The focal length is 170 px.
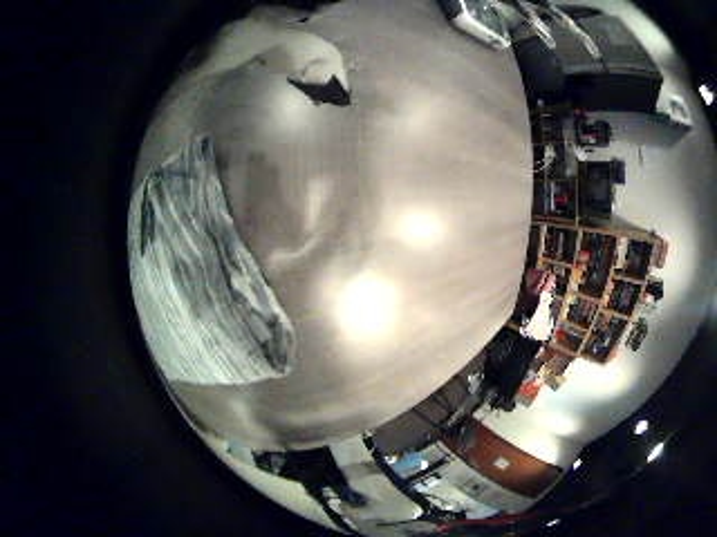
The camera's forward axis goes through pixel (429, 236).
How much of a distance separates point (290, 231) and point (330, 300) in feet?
0.249

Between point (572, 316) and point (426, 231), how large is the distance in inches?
90.13

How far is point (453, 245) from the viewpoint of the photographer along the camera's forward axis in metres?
0.234

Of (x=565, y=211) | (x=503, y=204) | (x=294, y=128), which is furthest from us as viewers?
(x=565, y=211)

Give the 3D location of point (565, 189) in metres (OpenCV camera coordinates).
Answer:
(1.441, -0.504, 1.439)

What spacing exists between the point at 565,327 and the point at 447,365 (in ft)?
7.377

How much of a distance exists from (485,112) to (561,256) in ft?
6.059

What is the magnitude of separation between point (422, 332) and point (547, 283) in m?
1.333

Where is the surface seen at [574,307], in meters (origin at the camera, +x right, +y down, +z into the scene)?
(1.663, 0.819, 1.449)

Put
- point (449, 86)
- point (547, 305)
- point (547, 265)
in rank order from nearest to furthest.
point (449, 86) → point (547, 305) → point (547, 265)

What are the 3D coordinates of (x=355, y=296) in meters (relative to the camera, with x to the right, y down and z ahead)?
(-0.077, 0.062, 0.159)

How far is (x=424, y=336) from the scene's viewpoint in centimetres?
22.9

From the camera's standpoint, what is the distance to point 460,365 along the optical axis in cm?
31.4

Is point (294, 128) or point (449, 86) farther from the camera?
point (449, 86)

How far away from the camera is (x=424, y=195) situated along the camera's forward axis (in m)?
0.192

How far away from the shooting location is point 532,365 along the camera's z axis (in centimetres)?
167.5

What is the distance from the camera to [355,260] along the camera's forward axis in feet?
0.508

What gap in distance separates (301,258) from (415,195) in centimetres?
13.1

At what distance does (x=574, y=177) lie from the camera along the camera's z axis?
1.429 m

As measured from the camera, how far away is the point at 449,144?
0.662 ft

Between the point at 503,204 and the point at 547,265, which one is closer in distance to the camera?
the point at 503,204

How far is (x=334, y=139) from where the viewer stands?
0.124 metres

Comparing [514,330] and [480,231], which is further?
[514,330]
